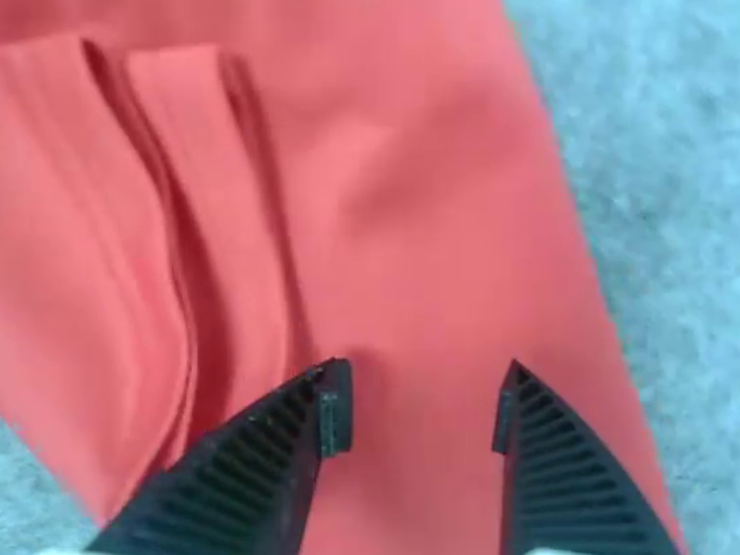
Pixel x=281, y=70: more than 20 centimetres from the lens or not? no
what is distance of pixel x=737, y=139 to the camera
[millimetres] 147 millimetres
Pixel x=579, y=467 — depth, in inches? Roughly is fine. 4 inches
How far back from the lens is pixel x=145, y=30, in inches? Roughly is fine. 5 inches
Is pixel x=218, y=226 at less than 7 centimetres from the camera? no
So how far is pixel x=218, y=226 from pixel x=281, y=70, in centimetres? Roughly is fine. 4 centimetres
